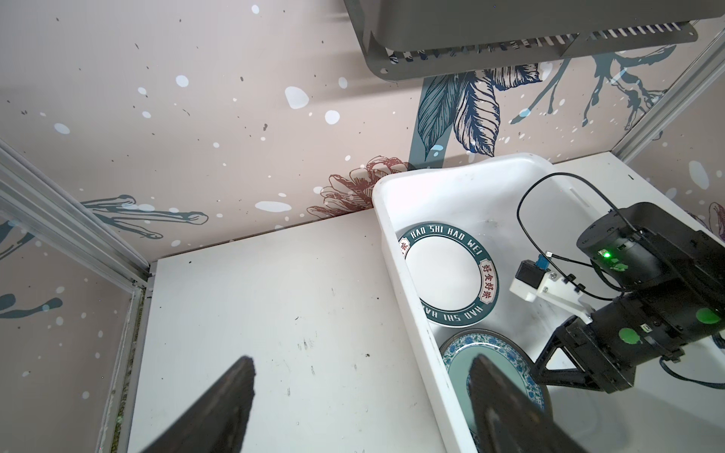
### Looking at this photo, what's the depth of the spot at pixel (549, 40)? Report lengths in millimetres.
about 240 mm

### What's the z-distance of the spot at pixel (155, 130) from the camera? Report lengths in millimetres.
about 332 mm

### How far does the spot at pixel (429, 336) lie from the point of view of this shot? Report lengths in millimetres.
about 269 mm

